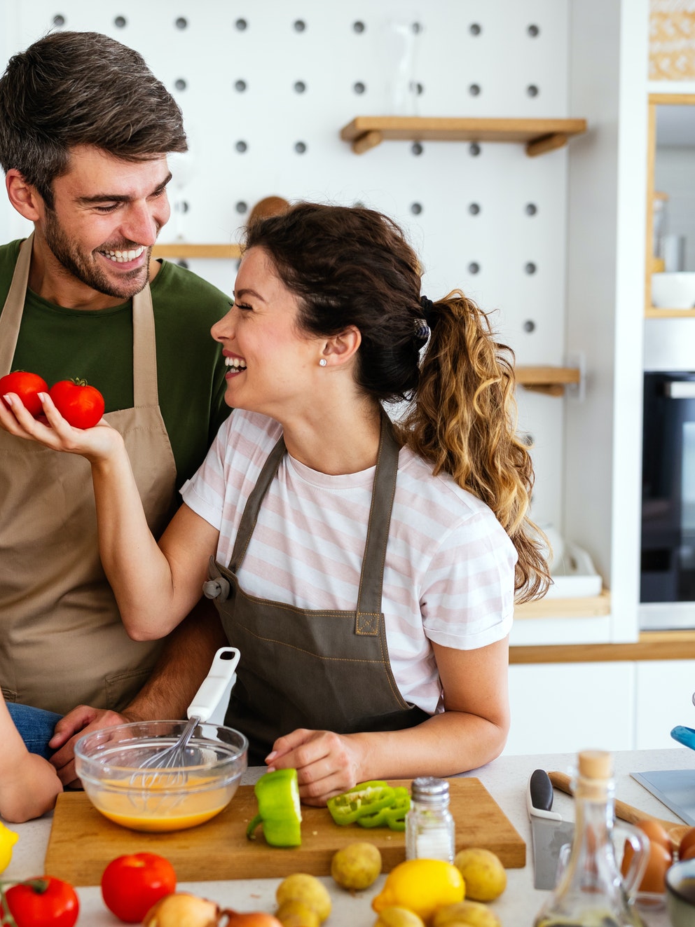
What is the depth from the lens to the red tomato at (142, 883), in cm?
94.7
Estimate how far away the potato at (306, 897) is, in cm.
93.7
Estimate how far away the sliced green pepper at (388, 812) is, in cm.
111.7
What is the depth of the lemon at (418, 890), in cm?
93.6
